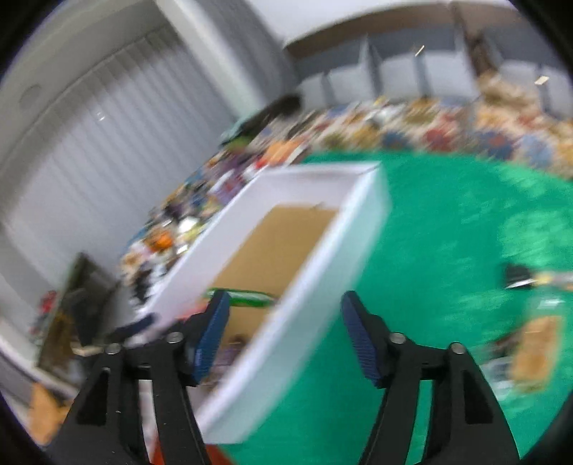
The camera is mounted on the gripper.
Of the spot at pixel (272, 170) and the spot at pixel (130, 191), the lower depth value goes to the spot at pixel (272, 170).
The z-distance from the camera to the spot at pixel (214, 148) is 275 centimeters.
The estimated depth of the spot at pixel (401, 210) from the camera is 37 centimeters.
